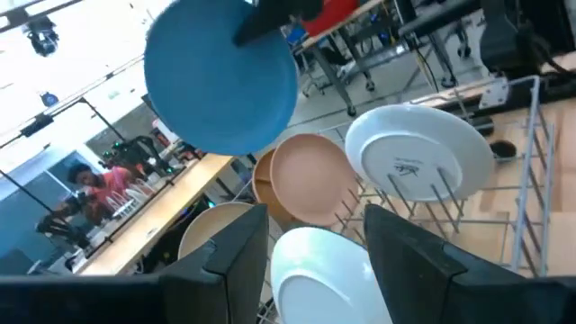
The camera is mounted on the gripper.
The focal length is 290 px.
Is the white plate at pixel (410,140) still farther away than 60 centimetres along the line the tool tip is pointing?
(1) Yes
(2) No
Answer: (2)
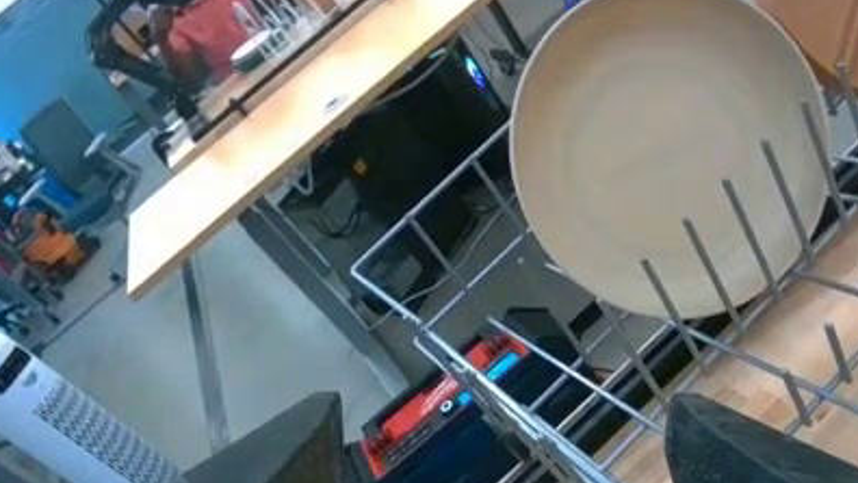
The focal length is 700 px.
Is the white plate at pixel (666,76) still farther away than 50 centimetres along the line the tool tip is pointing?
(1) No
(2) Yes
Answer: (1)
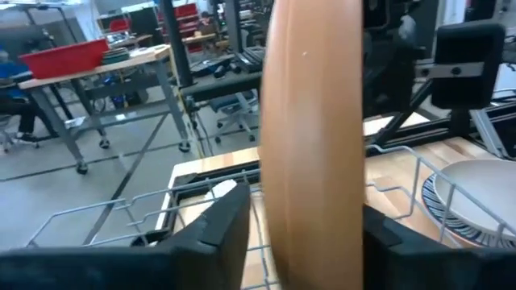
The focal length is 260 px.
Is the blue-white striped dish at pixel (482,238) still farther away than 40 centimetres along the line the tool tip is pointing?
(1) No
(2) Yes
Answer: (1)
